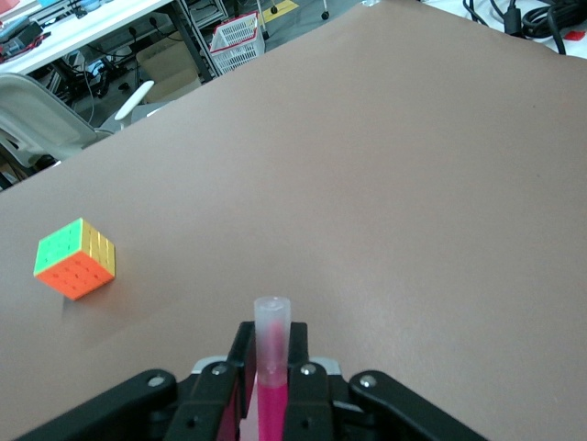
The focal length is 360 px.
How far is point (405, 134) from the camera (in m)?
0.427
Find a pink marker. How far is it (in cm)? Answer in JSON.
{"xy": [272, 368], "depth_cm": 14.3}
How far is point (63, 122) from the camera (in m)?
1.032
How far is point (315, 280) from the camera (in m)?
0.340
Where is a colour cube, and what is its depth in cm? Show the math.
Position in the image: (76, 260)
Opposite edges: (57, 231), (91, 291)
Size in pixels = √((91 - 57)² + (291 - 231)²) = 69 px
True size ≈ 8.2 cm
Depth = focal length · true size / size in pixels = 360 · 8.2 / 69 = 42.8 cm
